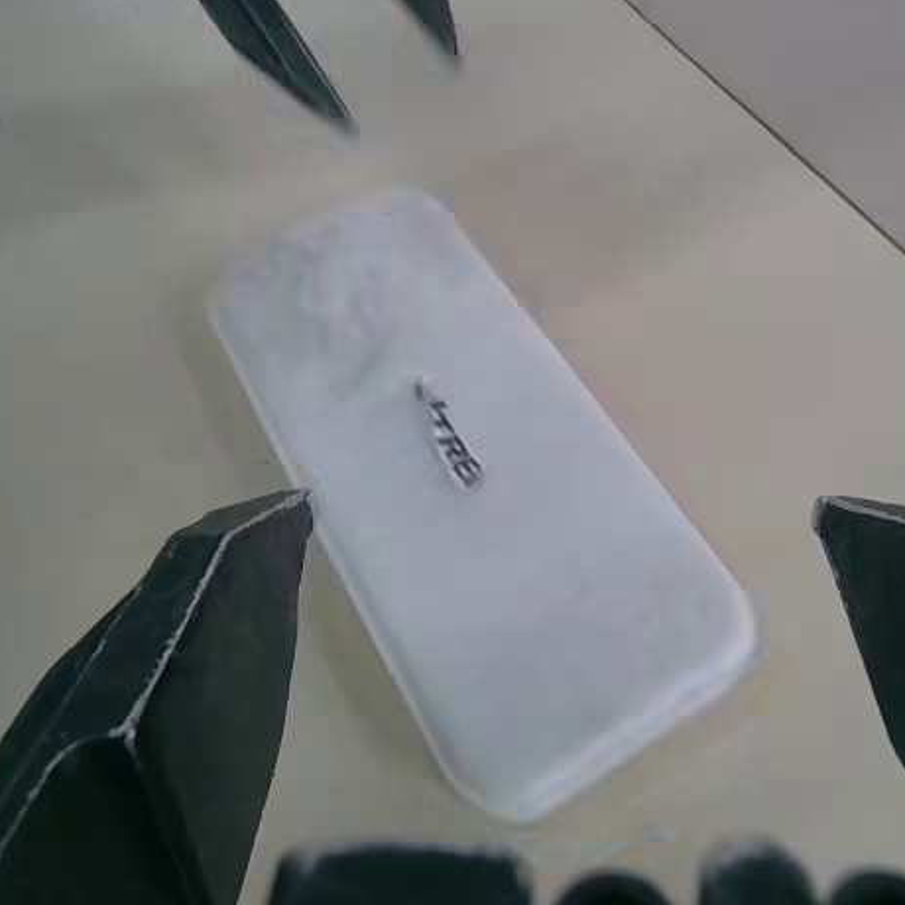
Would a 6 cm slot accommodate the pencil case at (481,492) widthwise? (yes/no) No
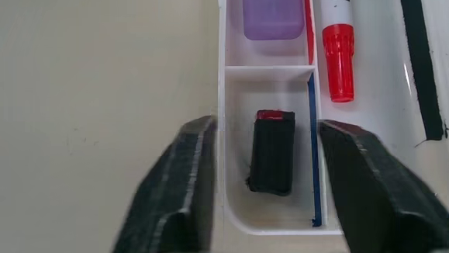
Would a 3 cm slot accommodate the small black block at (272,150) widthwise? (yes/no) Yes
